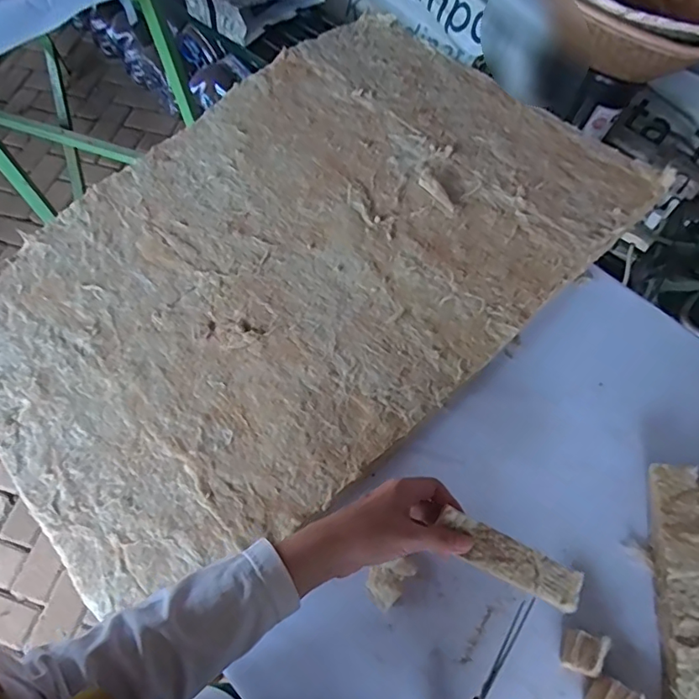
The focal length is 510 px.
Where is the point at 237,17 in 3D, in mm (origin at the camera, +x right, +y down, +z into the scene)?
(-339, -997, 1616)

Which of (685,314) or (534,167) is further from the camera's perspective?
(685,314)

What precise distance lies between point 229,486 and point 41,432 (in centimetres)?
21.9

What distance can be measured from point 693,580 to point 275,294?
0.501 meters

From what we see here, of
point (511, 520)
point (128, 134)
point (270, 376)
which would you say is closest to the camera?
point (511, 520)

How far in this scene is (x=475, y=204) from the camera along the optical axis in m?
0.646

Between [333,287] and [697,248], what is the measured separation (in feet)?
3.067

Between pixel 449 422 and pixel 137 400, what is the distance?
337 millimetres

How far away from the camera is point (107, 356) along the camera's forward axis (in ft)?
1.883

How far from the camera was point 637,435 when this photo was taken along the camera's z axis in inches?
20.87

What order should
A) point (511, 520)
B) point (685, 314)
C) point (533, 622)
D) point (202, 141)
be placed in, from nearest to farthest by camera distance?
point (533, 622), point (511, 520), point (202, 141), point (685, 314)

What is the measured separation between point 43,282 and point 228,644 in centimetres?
49.8

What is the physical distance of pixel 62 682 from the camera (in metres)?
0.293

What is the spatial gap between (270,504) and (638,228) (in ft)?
3.377

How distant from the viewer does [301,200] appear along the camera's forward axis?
26.21 inches

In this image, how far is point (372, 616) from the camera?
1.511 ft

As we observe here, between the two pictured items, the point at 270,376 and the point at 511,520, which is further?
the point at 270,376

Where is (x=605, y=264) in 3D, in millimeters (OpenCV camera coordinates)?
(543, -178, 1102)

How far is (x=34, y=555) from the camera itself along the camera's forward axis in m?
1.204

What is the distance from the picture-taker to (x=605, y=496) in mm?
506

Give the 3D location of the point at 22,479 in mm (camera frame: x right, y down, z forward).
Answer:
(-337, 134, 512)

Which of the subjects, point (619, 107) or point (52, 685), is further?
point (619, 107)

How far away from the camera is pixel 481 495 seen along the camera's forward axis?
0.513 metres
